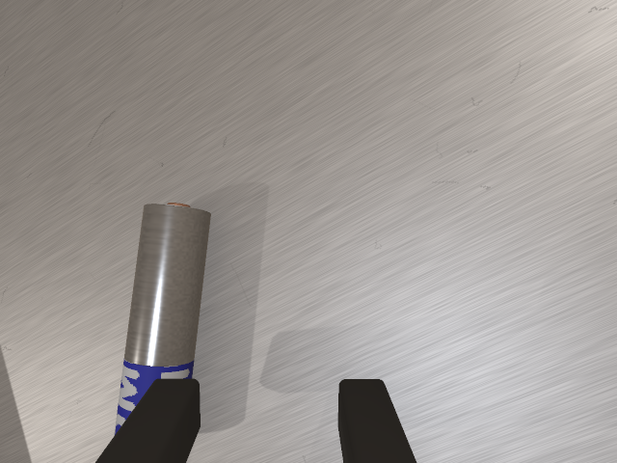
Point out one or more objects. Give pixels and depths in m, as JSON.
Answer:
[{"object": "battery", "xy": [164, 300], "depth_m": 0.105}]

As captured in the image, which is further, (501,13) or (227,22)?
(227,22)

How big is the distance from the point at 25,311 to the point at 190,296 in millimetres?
74

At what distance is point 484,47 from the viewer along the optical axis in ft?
0.343

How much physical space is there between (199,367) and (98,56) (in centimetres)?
11.2

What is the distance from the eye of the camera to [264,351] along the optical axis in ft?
0.372

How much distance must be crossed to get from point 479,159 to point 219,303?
0.081m

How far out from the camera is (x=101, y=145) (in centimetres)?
13.8

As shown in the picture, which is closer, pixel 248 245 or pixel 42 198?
pixel 248 245

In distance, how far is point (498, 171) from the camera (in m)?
0.101

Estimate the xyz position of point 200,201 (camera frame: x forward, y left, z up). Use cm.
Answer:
(12.4, 3.3, 0.9)

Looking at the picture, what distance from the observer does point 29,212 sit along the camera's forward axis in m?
0.144

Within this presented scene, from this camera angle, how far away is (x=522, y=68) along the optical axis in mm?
101

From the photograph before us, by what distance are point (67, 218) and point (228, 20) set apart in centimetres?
8.5

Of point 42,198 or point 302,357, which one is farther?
point 42,198

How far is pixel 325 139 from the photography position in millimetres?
115

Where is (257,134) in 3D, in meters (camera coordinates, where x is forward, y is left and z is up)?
(0.121, 0.015, 0.029)

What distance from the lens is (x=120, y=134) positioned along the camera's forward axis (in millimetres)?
136
